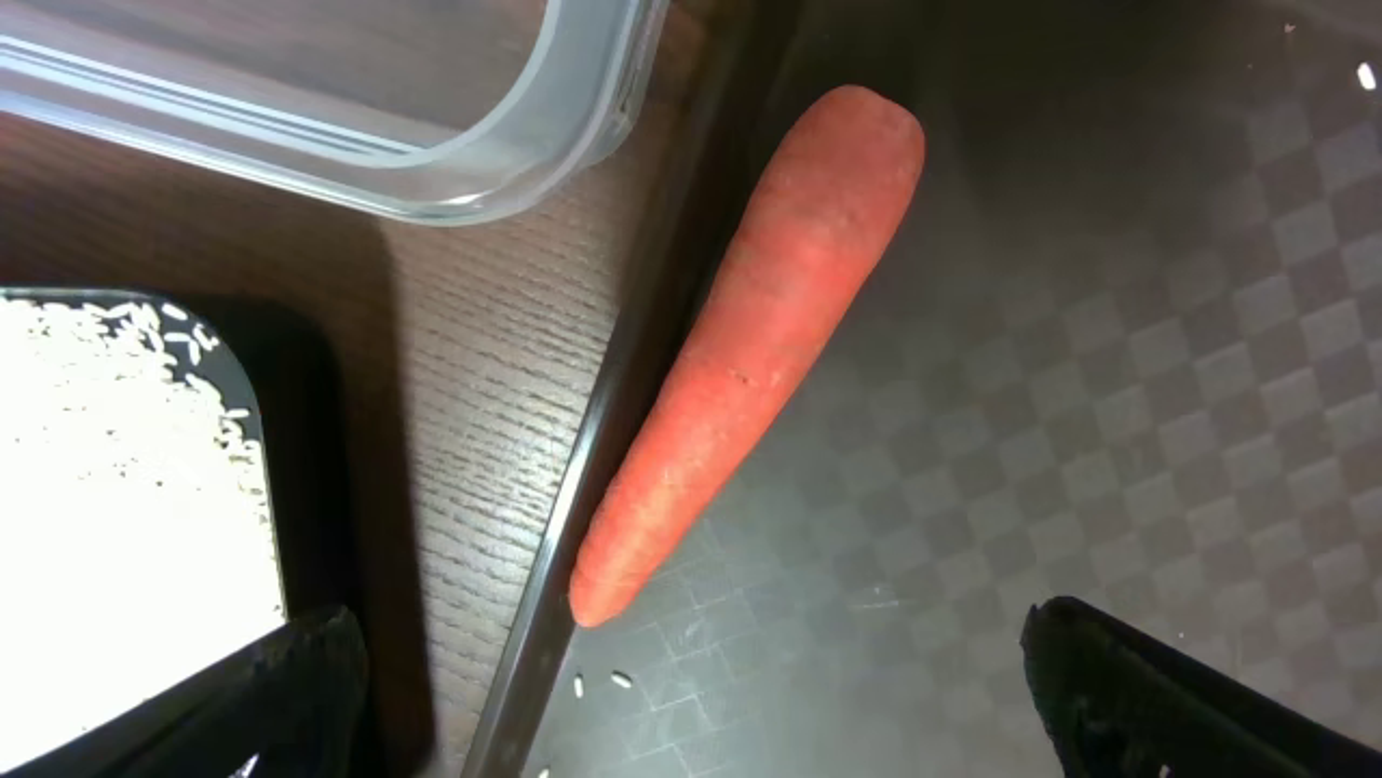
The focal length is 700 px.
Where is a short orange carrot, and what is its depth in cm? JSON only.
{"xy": [832, 195], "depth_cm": 13.5}
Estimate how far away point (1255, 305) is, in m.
0.164
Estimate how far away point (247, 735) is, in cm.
7.0
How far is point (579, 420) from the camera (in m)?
0.180
